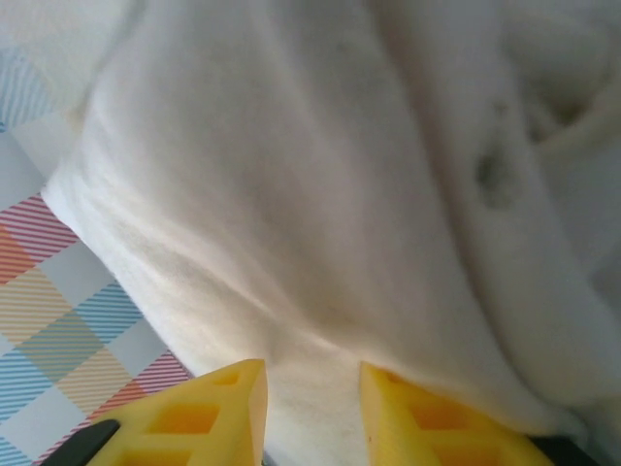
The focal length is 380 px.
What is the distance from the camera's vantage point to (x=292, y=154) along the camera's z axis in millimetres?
88

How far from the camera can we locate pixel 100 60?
0.14 m

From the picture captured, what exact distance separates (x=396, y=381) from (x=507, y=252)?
0.111ft

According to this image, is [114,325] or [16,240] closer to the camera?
[16,240]

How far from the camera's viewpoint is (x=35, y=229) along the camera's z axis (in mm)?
544

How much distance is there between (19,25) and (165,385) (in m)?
0.68

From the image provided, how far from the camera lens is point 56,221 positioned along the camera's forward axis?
56.0 cm

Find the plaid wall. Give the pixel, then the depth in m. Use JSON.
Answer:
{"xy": [58, 291], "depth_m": 0.576}

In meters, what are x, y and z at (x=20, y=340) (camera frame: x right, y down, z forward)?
(-0.417, 0.155, 0.553)

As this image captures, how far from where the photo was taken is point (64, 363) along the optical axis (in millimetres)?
596

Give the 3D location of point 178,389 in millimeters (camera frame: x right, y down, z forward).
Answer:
(-25, 30, 74)

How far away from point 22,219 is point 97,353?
24.4cm

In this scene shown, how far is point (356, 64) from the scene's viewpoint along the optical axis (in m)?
0.07

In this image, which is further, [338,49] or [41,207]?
[41,207]

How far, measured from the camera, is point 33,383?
1.876 feet

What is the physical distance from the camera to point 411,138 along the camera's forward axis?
0.217ft

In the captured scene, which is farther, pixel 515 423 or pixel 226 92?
pixel 226 92
